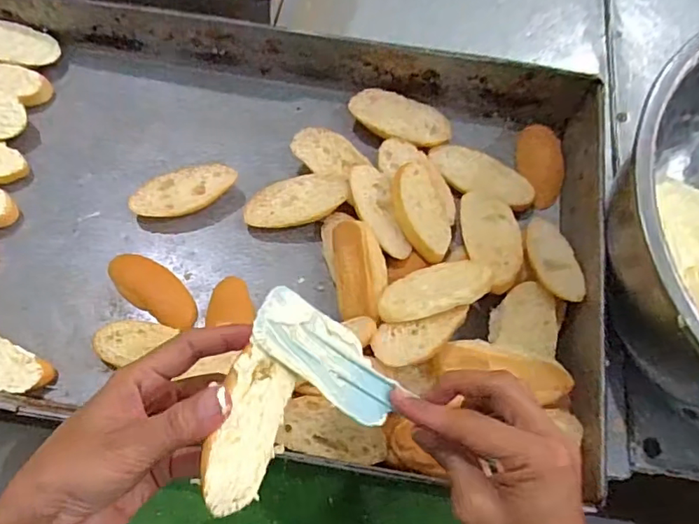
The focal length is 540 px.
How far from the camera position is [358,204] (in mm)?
462

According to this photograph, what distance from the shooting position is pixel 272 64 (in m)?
0.532

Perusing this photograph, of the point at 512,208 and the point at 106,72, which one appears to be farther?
the point at 106,72

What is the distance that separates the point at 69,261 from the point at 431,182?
0.322m

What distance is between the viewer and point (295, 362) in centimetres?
26.3

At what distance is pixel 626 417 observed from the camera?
1.466 feet

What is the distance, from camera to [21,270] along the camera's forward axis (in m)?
0.434

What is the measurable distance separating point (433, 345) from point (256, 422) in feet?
0.566

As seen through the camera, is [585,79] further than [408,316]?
Yes

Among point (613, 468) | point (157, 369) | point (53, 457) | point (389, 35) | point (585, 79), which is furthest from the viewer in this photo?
point (389, 35)

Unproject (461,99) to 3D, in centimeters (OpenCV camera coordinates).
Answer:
(10.2, -15.0, 54.4)

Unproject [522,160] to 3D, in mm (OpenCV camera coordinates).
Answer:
(156, -90, 535)

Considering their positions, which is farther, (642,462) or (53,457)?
(642,462)

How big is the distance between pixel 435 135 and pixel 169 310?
0.286 meters

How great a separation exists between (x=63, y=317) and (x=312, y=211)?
23.0cm

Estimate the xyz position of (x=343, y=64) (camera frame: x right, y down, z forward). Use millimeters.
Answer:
(-9, -181, 525)

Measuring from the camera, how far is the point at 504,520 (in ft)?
0.851

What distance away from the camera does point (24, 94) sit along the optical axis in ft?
1.579

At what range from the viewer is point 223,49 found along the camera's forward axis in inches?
20.50

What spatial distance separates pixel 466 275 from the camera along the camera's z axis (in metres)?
0.417

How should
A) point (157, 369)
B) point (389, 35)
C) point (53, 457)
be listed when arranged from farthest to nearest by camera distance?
point (389, 35) → point (157, 369) → point (53, 457)

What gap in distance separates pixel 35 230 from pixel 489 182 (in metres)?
0.405

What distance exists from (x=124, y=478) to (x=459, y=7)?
58.7 centimetres
